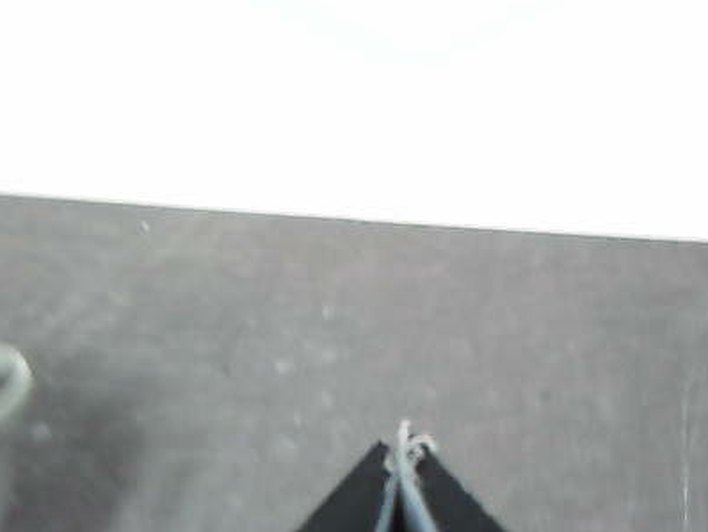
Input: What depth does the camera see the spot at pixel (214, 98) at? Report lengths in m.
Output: The range from the camera to the spot at pixel (214, 98) is 0.774 metres.
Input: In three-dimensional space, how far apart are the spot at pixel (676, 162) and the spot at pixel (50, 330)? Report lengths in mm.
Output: The segment joining the spot at pixel (676, 162) and the spot at pixel (50, 330) has a length of 554 millimetres.
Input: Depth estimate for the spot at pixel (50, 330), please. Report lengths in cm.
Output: The depth of the spot at pixel (50, 330) is 61.8 centimetres.
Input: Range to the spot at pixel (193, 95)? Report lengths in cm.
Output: The range from the camera to the spot at pixel (193, 95) is 77.6 centimetres.
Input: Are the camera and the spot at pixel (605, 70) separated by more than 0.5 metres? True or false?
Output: true
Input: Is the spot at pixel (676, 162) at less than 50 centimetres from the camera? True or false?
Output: false
